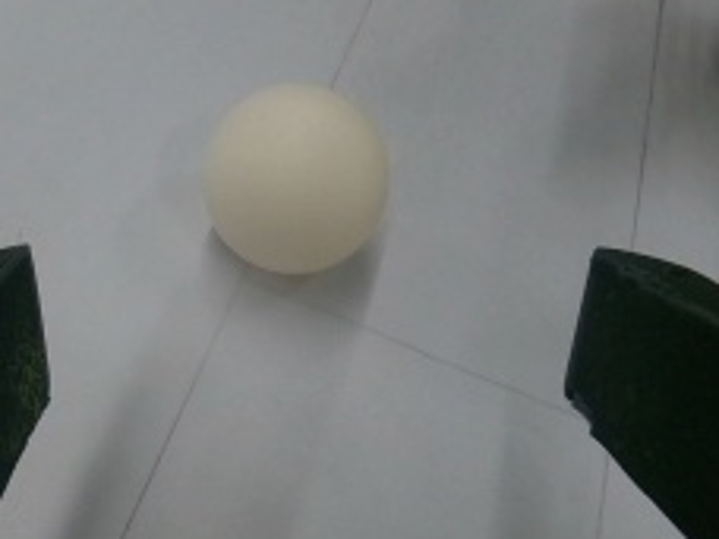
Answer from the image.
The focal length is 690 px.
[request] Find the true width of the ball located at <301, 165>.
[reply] 3.7 cm
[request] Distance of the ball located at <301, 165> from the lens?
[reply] 13.1 cm
